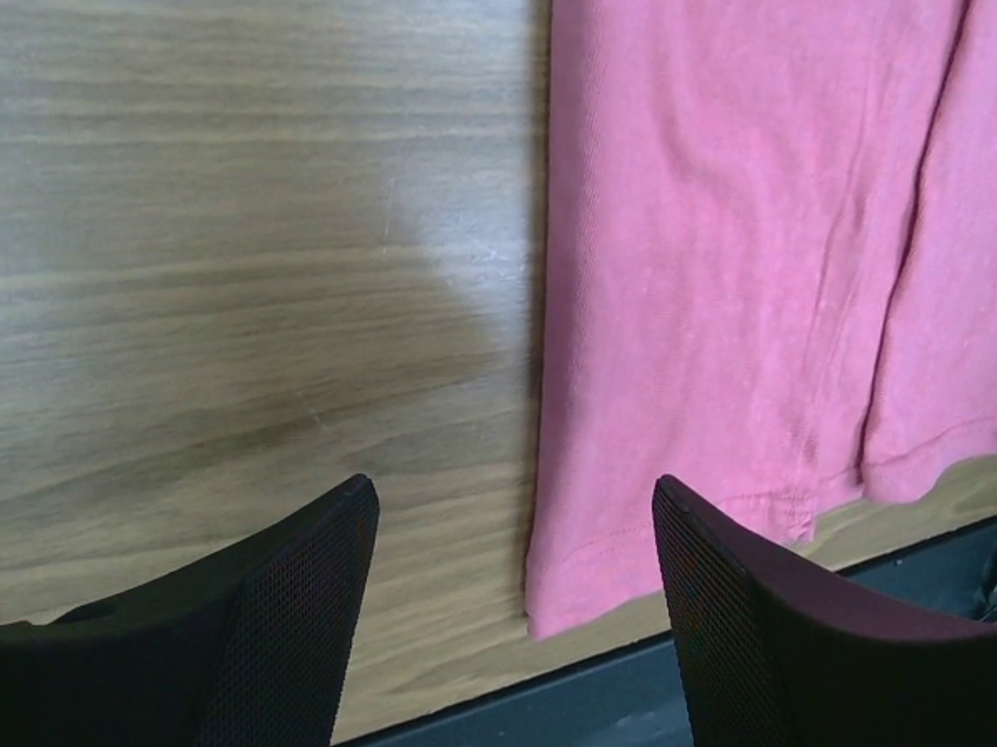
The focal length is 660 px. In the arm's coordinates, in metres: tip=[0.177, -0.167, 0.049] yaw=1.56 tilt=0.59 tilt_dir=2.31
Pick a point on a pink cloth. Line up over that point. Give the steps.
Pink cloth: pixel (746, 152)
Going straight down, the gripper lands at: (452, 415)
Gap right in the picture ≈ 0.082 m
Gap up in the picture ≈ 0.065 m
Picture right, in the arm's axes = (cos(yaw), sin(yaw)) = (cos(1.56), sin(1.56)) = (0.011, 1.000)
Picture up, in the arm's axes = (-sin(yaw), cos(yaw)) = (-1.000, 0.011)
Move = gap right × picture right + gap up × picture up = 0.082 × (0.011, 1.000) + 0.065 × (-1.000, 0.011) = (-0.064, 0.083) m
New position = tip + move = (0.177, -0.167) + (-0.064, 0.083) = (0.113, -0.084) m
Distance to move = √((-0.064)² + 0.083²) = 0.105 m
Lined up before the move (within 0.02 m)? 0.105 ≥ 0.02, so no
